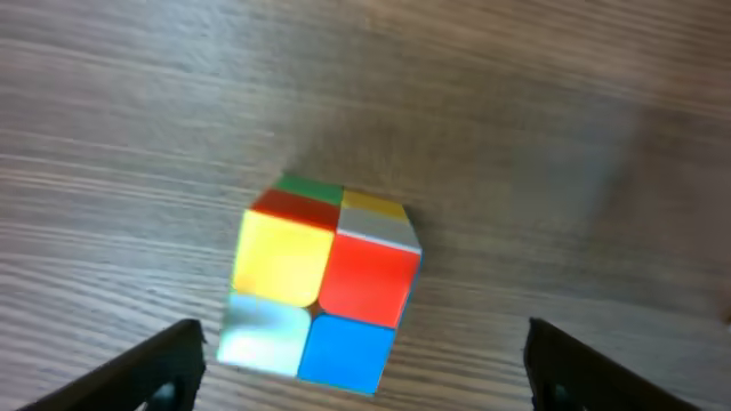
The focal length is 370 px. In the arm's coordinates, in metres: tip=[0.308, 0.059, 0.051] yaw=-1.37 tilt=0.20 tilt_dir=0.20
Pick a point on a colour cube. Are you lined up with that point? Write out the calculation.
Colour cube: at (326, 280)
Where the gripper would land: (363, 320)
Gap right in the image ≈ -0.011 m
Gap up in the image ≈ 0.012 m
Image right, in the arm's axes = (cos(yaw), sin(yaw)) = (cos(-1.37), sin(-1.37)) = (0.199, -0.980)
Image up, in the arm's axes = (-sin(yaw), cos(yaw)) = (0.980, 0.199)
Move = gap right × image right + gap up × image up = -0.011 × (0.199, -0.980) + 0.012 × (0.980, 0.199) = (0.010, 0.013) m
Goal = tip + move = (0.308, 0.059) + (0.010, 0.013) = (0.318, 0.072) m
Distance to move = √(0.010² + 0.013²) = 0.016 m
Lined up (within 0.02 m)? 0.016 < 0.02, so yes
